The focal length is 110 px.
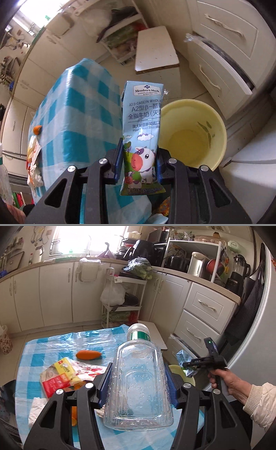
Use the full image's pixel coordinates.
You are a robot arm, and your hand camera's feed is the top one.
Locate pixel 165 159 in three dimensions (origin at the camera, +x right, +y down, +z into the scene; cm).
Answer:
(2.3, 3.7, 8.2)

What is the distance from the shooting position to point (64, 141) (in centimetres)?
14.9

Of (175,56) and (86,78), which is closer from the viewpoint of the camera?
(86,78)

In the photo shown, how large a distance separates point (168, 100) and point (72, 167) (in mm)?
567

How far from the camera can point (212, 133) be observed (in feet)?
0.901

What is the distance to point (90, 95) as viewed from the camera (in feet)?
0.900

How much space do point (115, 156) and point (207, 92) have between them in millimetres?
587

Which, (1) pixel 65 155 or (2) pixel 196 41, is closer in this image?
(1) pixel 65 155

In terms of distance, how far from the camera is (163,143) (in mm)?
404

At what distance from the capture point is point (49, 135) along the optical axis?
18.9 centimetres

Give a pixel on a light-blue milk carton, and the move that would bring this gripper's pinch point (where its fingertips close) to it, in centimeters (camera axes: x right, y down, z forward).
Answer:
(142,131), offset (0.3, -2.2, -3.0)

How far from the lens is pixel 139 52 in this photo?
40.9cm

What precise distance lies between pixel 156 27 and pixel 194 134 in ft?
2.004

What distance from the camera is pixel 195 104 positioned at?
0.267m

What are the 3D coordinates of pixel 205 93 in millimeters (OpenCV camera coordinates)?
(368, -120, 486)

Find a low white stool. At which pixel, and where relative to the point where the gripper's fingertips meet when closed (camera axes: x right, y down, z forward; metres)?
[157,50], offset (0.079, -0.308, 0.247)

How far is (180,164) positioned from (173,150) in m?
0.361

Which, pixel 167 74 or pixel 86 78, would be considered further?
pixel 167 74

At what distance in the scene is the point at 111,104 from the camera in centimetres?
37.6

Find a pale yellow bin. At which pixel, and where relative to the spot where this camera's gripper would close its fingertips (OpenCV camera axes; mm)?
(195,134), offset (238, 44, 266)
